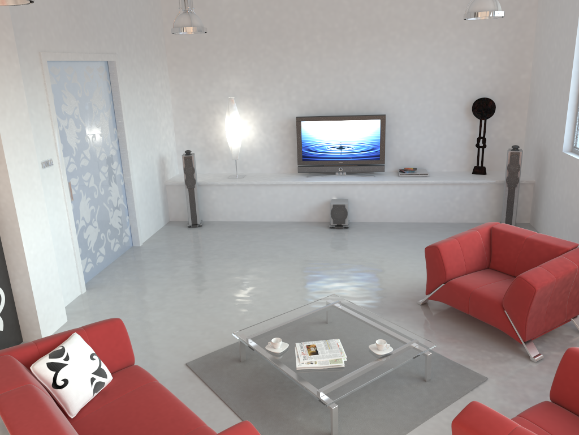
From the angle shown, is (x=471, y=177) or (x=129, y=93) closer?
(x=129, y=93)

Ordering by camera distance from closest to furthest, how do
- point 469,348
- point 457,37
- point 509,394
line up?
point 509,394 → point 469,348 → point 457,37

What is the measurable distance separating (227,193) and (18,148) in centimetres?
383

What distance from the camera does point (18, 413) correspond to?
8.21ft

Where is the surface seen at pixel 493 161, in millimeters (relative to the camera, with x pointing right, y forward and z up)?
(3145, 7715, 857)

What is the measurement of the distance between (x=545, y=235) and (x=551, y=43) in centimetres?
323

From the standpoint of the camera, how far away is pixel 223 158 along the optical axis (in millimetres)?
8311

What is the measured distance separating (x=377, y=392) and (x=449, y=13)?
571 cm

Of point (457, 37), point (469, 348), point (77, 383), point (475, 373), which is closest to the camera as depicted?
point (77, 383)

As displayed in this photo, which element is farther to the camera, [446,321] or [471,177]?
[471,177]

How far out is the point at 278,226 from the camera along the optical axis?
7.63m

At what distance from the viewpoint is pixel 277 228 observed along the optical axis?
7527 millimetres

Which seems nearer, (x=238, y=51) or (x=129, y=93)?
(x=129, y=93)

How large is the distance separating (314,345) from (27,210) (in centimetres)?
275

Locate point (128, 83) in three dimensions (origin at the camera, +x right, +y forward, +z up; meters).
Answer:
(-2.14, 6.66, 1.78)

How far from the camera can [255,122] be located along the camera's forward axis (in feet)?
26.4

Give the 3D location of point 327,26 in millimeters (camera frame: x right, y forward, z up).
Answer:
(570, 7482, 2839)

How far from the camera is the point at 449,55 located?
24.2 ft

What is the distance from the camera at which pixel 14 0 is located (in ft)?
8.76

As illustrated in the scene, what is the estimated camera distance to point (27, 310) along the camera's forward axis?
4516 mm

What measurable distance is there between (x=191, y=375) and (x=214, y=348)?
41cm

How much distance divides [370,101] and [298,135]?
121 centimetres

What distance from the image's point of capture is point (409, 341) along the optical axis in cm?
383
